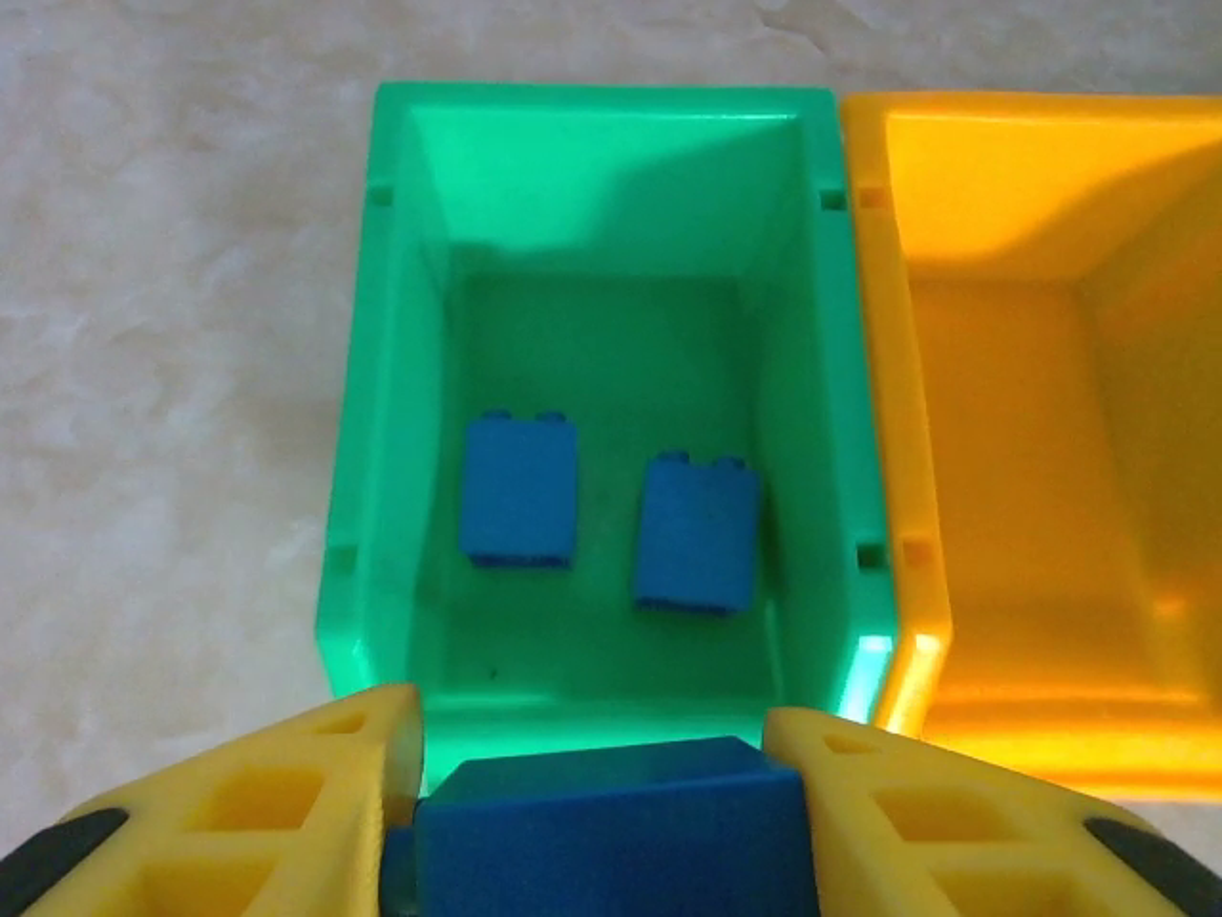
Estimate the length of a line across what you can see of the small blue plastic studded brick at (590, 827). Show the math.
Actual size ≈ 3.8 cm
Endpoints: (415, 827), (808, 827)
Size in the image = 808 - 415 = 393 px
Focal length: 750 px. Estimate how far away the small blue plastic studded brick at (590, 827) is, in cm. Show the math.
Depth = focal length × actual size / size in the image = 750 × 3.8 / 393 = 7.3 cm
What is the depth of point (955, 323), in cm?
25.8
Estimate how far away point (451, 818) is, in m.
0.071
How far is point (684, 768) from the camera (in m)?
0.080
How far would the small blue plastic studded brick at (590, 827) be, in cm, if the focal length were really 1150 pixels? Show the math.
Depth = focal length × actual size / size in the image = 1150 × 3.8 / 393 = 11.1 cm
